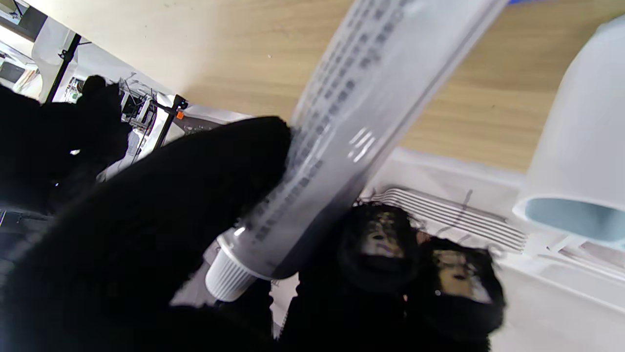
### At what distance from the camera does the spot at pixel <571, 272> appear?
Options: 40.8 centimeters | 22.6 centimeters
40.8 centimeters

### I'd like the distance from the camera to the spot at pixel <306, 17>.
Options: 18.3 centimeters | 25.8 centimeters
25.8 centimeters

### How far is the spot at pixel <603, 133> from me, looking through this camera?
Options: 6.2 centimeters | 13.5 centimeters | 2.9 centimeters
13.5 centimeters

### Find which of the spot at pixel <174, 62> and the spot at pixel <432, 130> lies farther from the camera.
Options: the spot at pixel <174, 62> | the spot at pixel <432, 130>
the spot at pixel <174, 62>

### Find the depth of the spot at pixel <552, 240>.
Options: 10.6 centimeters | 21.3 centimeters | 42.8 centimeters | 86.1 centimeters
42.8 centimeters

